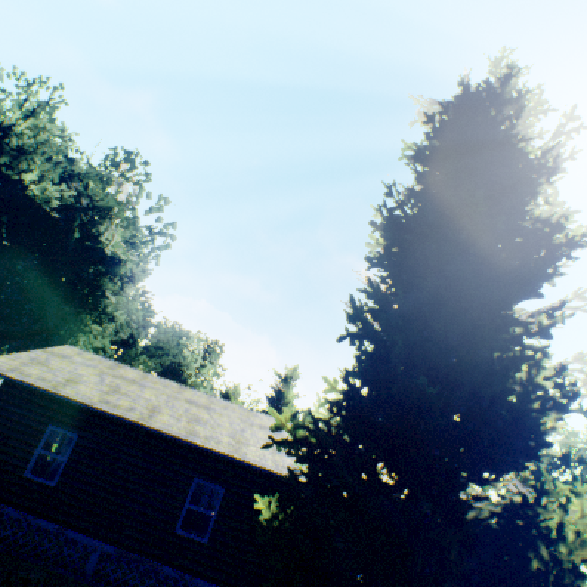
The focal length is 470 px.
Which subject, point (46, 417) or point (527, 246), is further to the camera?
point (46, 417)

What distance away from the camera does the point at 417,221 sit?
13.9 meters

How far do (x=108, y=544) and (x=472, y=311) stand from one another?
12550mm

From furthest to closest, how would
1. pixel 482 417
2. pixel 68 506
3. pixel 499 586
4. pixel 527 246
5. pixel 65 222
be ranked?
pixel 65 222 → pixel 68 506 → pixel 527 246 → pixel 482 417 → pixel 499 586

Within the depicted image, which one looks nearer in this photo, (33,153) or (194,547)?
(194,547)

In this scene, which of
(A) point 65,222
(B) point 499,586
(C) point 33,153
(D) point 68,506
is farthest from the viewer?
(A) point 65,222

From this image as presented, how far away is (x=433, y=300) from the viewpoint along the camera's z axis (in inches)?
492

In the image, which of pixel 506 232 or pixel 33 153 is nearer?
pixel 506 232

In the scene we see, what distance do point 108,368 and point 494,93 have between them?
18347 mm

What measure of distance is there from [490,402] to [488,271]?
342 centimetres

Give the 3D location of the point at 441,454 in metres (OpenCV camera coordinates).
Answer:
(3.46, 3.75, 11.69)

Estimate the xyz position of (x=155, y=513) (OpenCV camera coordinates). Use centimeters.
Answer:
(-426, 669, 1489)

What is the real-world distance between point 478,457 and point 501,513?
1.49m

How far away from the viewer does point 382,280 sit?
15.6 meters

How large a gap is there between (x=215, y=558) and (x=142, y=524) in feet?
7.91

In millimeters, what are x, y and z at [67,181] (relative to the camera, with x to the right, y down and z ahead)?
(-15715, -7868, 31552)

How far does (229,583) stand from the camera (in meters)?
14.6

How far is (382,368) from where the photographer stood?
13059mm

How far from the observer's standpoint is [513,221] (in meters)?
14.6

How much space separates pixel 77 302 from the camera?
30.3 meters

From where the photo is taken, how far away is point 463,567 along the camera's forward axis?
32.0ft

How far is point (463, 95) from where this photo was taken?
15.8m

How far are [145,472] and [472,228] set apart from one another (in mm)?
12416
